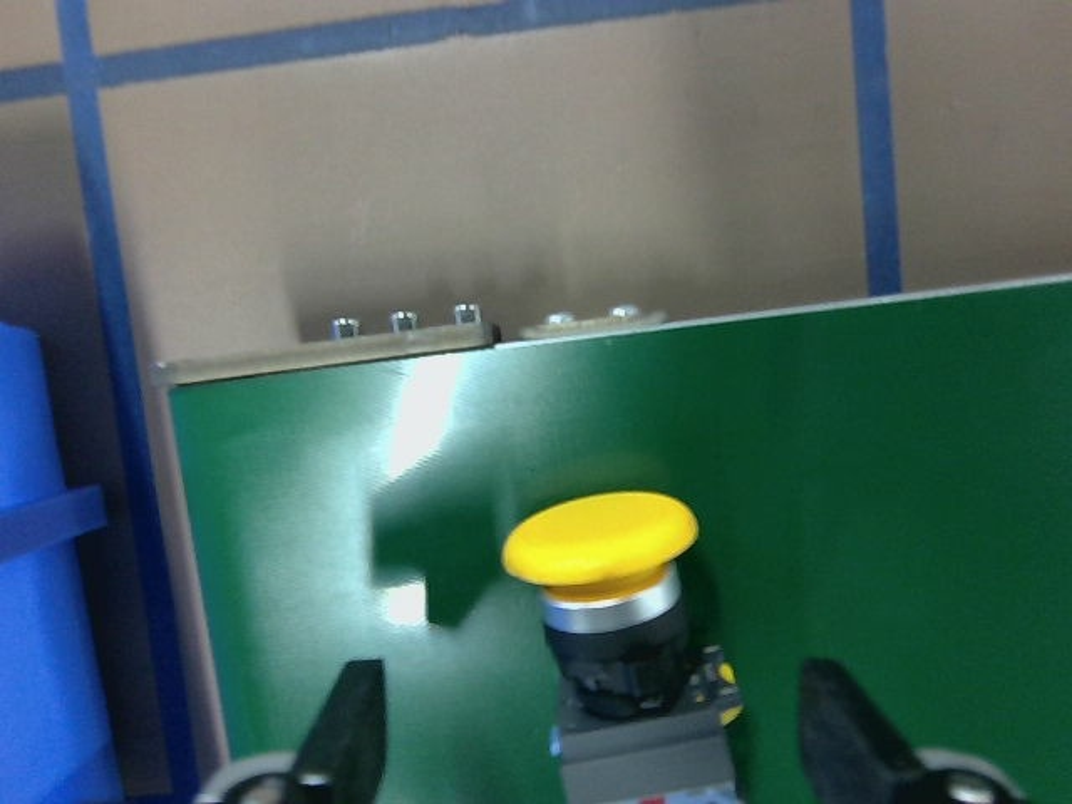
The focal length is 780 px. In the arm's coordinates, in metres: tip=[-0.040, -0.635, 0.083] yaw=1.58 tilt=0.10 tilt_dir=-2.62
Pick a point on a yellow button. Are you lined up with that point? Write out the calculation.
Yellow button: pixel (605, 536)
Where the gripper would land: (600, 677)
Error right in the picture ~ 0.002 m
Error up in the picture ~ 0.030 m
Picture right, in the arm's axes = (cos(yaw), sin(yaw)) = (cos(1.58), sin(1.58)) = (-0.009, 1.000)
Picture up, in the arm's axes = (-sin(yaw), cos(yaw)) = (-1.000, -0.009)
Move = error right * picture right + error up * picture up = 0.002 * (-0.009, 1.000) + 0.030 * (-1.000, -0.009) = (-0.030, 0.002) m
New position = tip + move = (-0.040, -0.635) + (-0.030, 0.002) = (-0.070, -0.633) m
Distance to move = sqrt((-0.030)**2 + 0.002**2) = 0.030 m
Lined up (within 0.02 m)? 0.030 >= 0.02, so no
